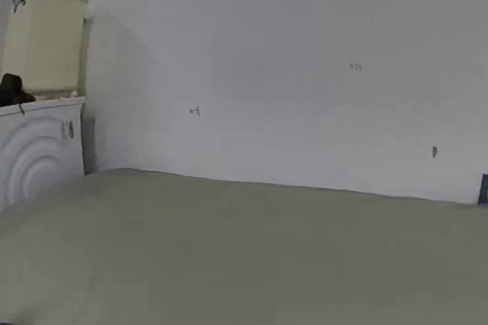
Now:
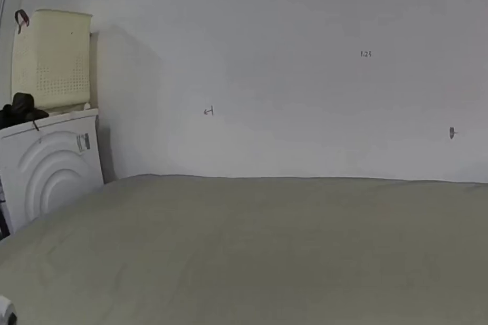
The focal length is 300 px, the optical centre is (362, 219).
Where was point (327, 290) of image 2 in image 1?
[303, 305]
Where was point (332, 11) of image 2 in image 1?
[327, 20]
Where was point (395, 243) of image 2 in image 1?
[372, 261]
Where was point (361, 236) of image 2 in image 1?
[338, 251]
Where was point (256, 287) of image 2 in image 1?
[232, 298]
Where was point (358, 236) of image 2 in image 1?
[336, 251]
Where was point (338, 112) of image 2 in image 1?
[324, 123]
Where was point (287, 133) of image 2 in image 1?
[272, 139]
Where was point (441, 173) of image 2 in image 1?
[422, 190]
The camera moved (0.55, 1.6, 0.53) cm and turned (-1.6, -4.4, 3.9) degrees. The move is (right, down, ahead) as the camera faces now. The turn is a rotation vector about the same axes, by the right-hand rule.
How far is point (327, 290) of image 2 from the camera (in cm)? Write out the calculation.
Same point in image 1: (303, 305)
Lens distortion: small
Corrected for the turn = (303, 305) rotated by (1.6, 4.4, -3.9) degrees = (333, 298)
Parallax in y = 298 - 290 = 8 px, too small to triangulate
Depth by eye ≈ 42.6 cm
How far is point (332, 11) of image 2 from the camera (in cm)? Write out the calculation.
Same point in image 1: (327, 20)
Lens distortion: too large to triangulate
Depth by eye ≈ 94.5 cm
